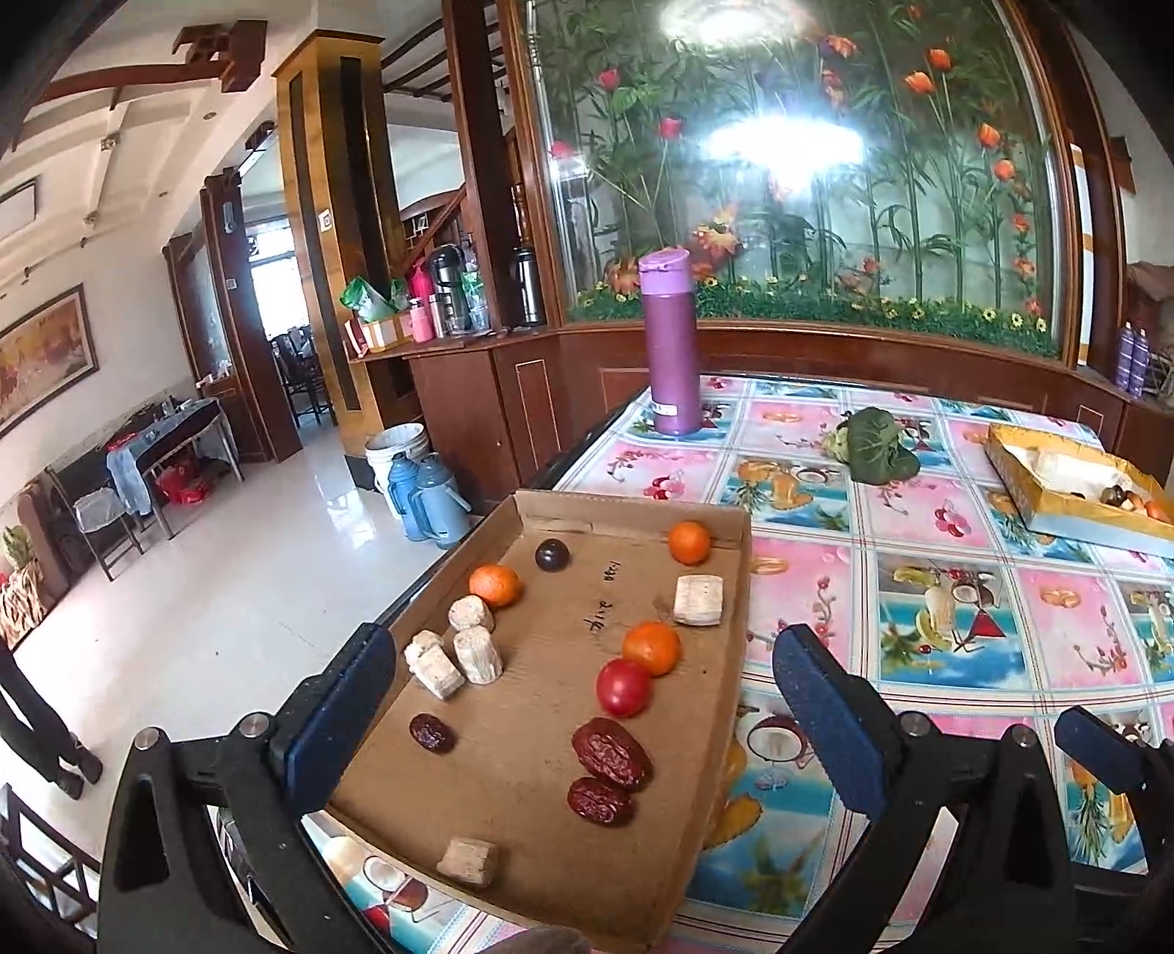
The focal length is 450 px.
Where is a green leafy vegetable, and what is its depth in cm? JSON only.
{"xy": [877, 445], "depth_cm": 38.9}
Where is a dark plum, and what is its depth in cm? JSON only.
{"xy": [552, 555], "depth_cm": 34.0}
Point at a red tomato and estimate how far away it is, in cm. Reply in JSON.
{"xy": [624, 687], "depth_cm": 21.9}
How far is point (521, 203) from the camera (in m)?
1.448
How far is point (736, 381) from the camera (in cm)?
64.3
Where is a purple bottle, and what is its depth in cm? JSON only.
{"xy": [670, 346], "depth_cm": 49.5}
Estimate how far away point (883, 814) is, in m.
0.044
